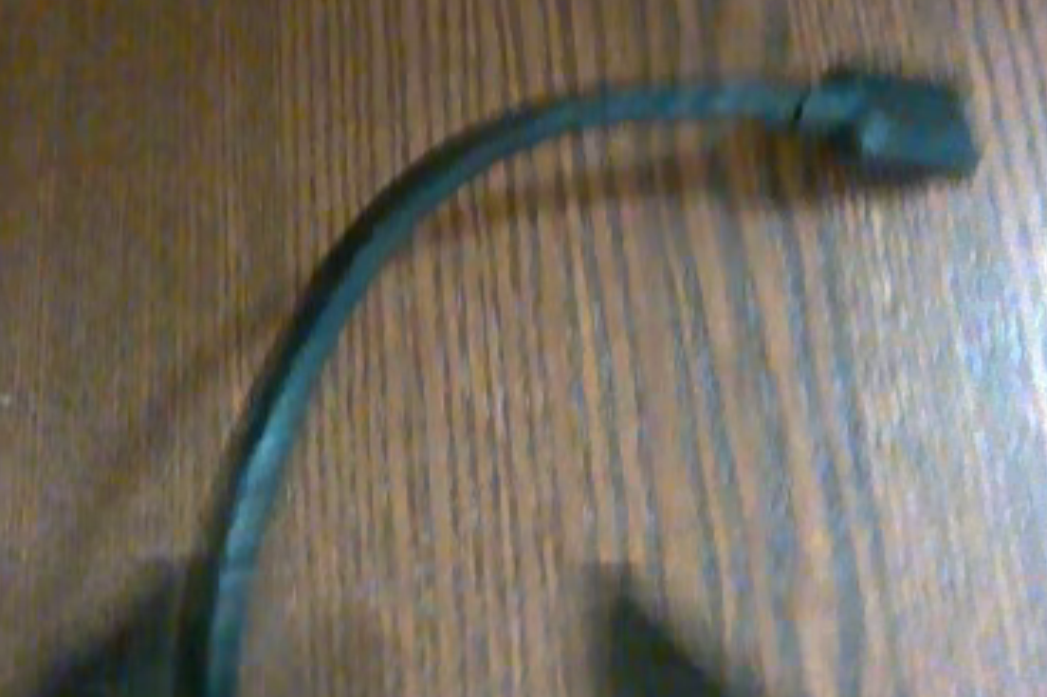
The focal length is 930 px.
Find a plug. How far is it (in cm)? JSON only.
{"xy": [891, 123], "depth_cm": 13.8}
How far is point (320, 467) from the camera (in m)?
0.151
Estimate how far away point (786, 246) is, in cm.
14.3
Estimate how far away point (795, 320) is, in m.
0.140
